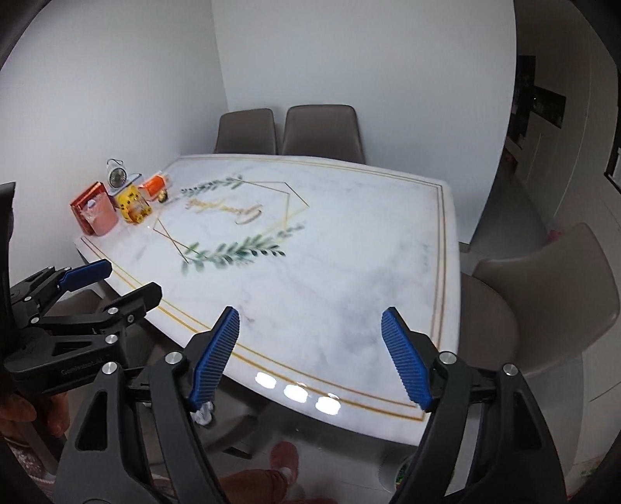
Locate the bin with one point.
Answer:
(400, 471)

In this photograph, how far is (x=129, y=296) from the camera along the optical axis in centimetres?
11.9

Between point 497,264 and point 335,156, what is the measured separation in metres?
0.967

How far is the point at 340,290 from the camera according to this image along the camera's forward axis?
0.452 m

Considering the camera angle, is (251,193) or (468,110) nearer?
(251,193)

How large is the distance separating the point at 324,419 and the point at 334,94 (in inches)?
54.40

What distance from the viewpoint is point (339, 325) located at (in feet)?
1.314

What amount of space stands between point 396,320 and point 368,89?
50.78 inches

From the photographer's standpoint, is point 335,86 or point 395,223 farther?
point 335,86

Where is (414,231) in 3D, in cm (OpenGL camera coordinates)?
(26.2, 4.5, -55.5)

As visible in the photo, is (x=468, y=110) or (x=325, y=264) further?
(x=468, y=110)

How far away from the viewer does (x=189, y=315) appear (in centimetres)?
43.0

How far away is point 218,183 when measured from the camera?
2.683 ft

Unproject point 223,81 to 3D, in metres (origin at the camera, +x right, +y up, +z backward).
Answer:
(-0.580, 1.137, -1.247)

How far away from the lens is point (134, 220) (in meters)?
0.681

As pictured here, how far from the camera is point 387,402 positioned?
293mm

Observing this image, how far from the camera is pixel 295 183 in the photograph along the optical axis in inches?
29.85

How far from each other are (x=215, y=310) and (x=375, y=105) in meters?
1.212
